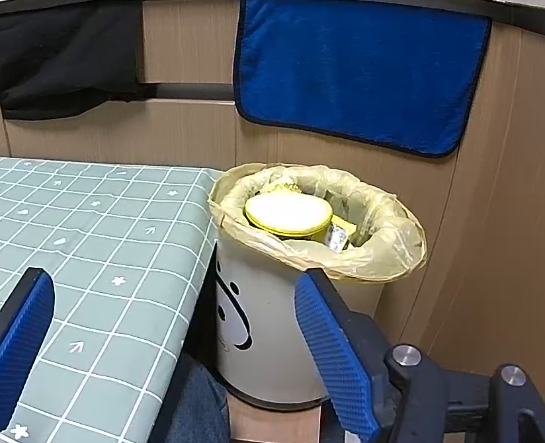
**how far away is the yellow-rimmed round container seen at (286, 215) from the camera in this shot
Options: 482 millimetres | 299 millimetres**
482 millimetres

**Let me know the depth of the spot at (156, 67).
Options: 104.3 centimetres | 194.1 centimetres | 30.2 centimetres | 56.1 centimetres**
56.1 centimetres

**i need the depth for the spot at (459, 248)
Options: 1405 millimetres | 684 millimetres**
684 millimetres

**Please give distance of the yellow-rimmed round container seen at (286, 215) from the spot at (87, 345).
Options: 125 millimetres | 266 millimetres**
266 millimetres

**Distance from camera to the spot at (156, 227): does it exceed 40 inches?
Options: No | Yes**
No

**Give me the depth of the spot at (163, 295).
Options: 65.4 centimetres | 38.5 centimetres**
38.5 centimetres

